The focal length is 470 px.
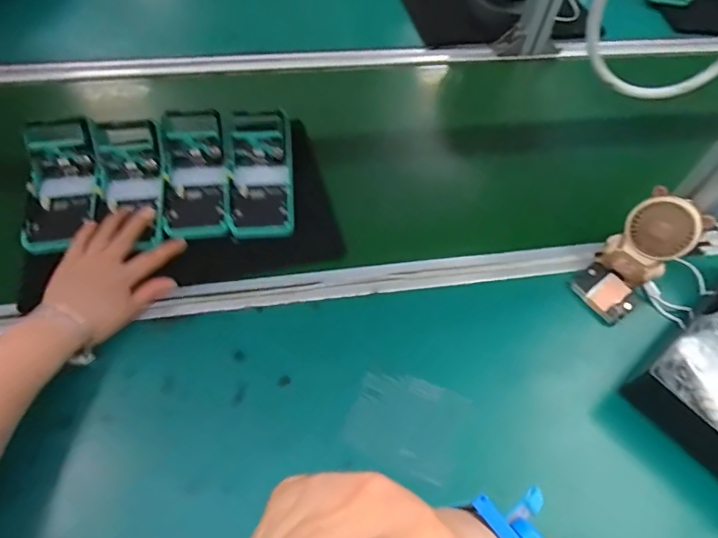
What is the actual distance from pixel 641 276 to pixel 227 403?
1.531ft

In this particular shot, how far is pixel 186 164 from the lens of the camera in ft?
1.991

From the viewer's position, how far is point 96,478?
0.432m

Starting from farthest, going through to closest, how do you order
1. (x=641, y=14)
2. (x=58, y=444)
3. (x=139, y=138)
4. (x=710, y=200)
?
1. (x=641, y=14)
2. (x=139, y=138)
3. (x=710, y=200)
4. (x=58, y=444)

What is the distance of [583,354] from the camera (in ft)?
1.765

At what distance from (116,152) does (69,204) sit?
0.274ft

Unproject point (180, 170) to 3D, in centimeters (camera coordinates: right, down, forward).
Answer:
(-22.3, -12.4, 58.8)

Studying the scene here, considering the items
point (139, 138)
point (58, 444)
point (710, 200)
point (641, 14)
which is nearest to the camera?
point (58, 444)

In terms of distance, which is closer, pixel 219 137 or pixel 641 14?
pixel 219 137

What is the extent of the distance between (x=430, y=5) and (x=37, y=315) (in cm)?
87.1

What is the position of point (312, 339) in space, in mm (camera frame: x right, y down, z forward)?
(-50, 76, 507)

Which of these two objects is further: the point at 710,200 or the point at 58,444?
the point at 710,200

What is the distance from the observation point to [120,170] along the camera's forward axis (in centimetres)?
56.5

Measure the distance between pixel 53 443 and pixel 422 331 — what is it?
0.382 meters

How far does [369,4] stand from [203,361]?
1.319 m

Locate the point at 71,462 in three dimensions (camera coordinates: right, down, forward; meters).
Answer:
(-0.263, 0.177, 0.429)

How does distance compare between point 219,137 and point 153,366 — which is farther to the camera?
point 219,137

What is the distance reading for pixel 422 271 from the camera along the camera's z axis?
0.556 m

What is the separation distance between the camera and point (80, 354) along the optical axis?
450mm

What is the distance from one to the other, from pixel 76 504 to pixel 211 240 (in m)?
0.287

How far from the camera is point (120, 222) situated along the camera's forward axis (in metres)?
0.512

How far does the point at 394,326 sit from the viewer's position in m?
0.541

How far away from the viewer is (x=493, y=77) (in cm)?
86.5
